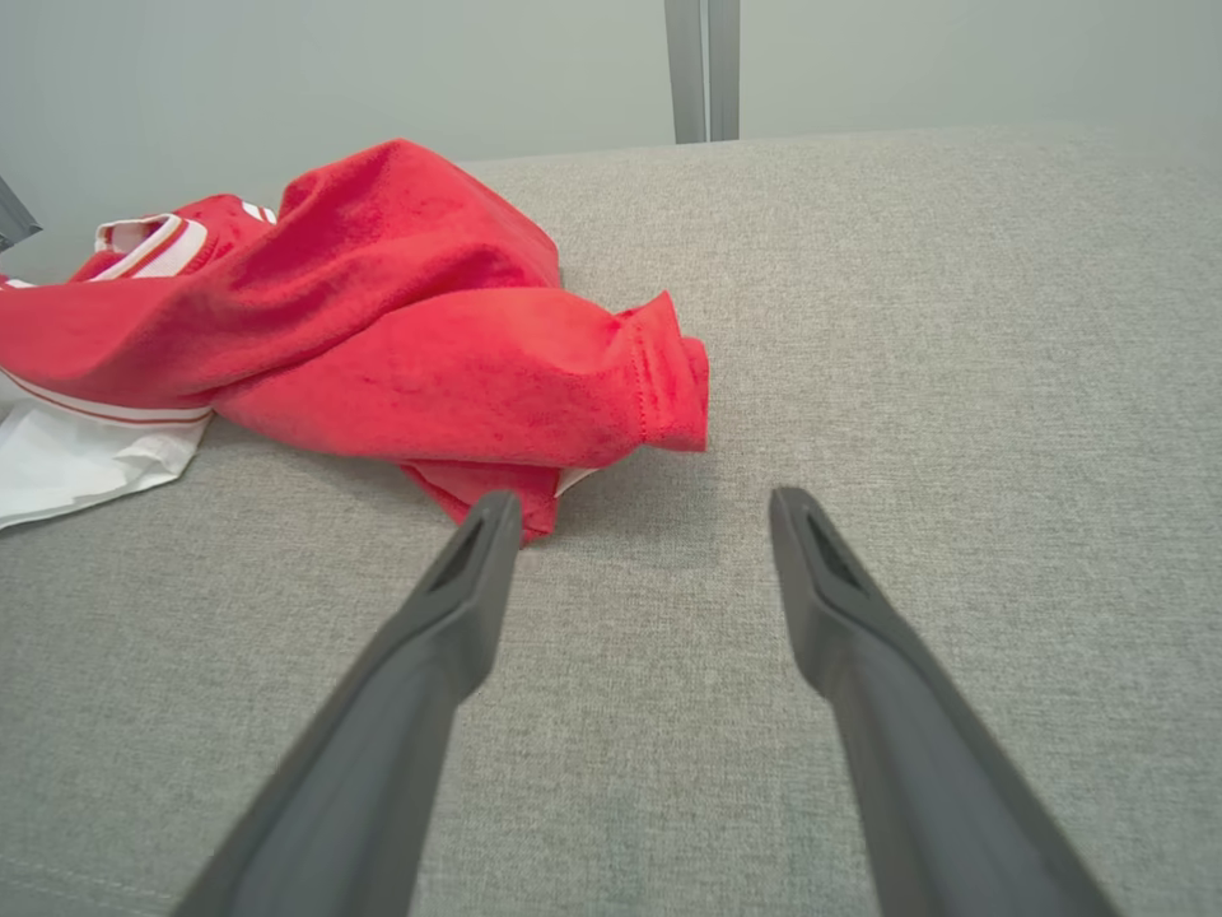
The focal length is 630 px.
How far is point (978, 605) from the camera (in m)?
0.194
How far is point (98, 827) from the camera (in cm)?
19.8
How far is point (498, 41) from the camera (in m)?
0.673
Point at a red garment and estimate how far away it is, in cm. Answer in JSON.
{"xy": [381, 335], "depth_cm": 21.6}
